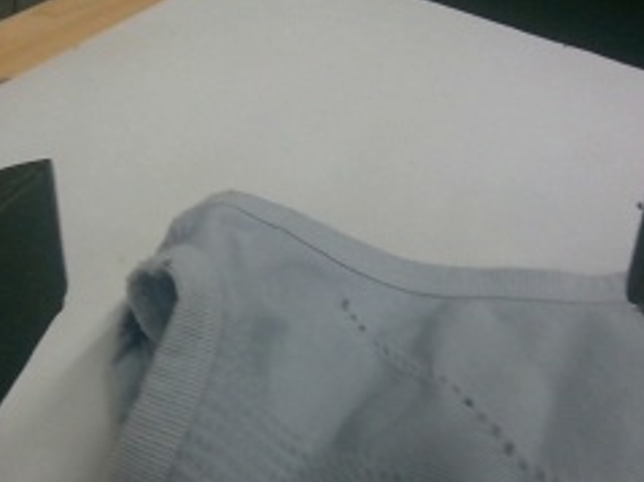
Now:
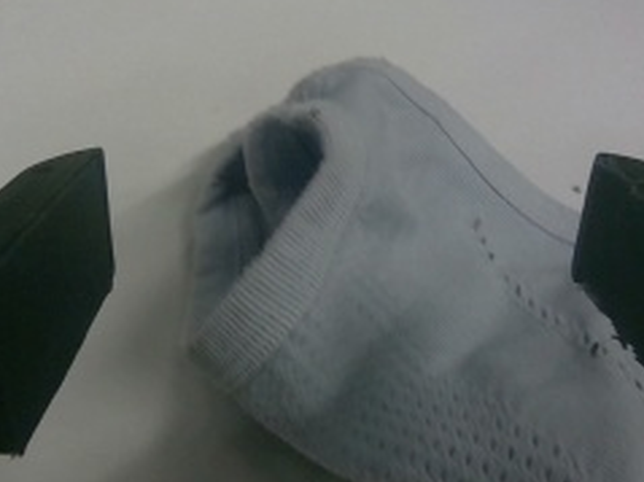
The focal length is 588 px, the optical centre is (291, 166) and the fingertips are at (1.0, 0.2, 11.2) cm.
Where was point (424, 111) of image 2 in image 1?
[272, 225]
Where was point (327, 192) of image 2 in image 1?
[186, 327]
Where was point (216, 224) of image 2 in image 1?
[132, 368]
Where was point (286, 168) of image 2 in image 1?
[159, 312]
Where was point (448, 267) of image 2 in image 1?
[322, 350]
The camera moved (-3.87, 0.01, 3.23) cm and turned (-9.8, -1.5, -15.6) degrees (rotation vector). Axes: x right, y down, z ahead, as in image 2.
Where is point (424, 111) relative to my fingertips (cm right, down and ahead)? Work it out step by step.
Match in image 1: (272, 225)
Lens distortion: small
Without the rotation = (272, 225) rotated by (9.8, 1.5, 15.6) degrees = (286, 120)
Parallax in x = 286 - 424 = -138 px
Pixels from centre = 286 - 291 = -5 px
Depth = (focal length * move right - pixels from centre * move ahead) / parallax = (588 * (-3.87) - (-5) * 3.23) / (-138) = (-2275.56 - (-16.15)) / (-138) = -2259.41 / (-138) = 16.4 cm
Right of the camera = (x - centre x) * depth / focal length = (424 - 291) * 16.4 / 588 = 3.7 cm
Down from the camera = (y - centre y) * depth / focal length = (111 - 166) * 16.4 / 588 = -1.5 cm
Offset = (right, down, depth) - fingertips = (3.7, -1.5, 16.4) - (1.0, 0.2, 11.2) = (2.7, -1.7, 5.2) cm
Between the fingers? no
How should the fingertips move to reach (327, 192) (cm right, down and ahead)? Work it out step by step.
Match in image 1: (186, 327)
Lens distortion: small
Without the rotation = (186, 327) rotated by (9.8, 1.5, 15.6) degrees = (180, 193)
Parallax in x = 180 - 327 = -147 px
Pixels from centre = 180 - 291 = -111 px
Depth = (focal length * move right - pixels from centre * move ahead) / parallax = (588 * (-3.87) - (-111) * 3.23) / (-147) = (-2275.56 - (-358.53)) / (-147) = -1917.03 / (-147) = 13.0 cm
Right of the camera = (x - centre x) * depth / focal length = (327 - 291) * 13.0 / 588 = 0.8 cm
Down from the camera = (y - centre y) * depth / focal length = (192 - 166) * 13.0 / 588 = 0.6 cm
Offset = (right, down, depth) - fingertips = (0.8, 0.6, 13.0) - (1.0, 0.2, 11.2) = (-0.2, 0.4, 1.8) cm
Between the fingers? no
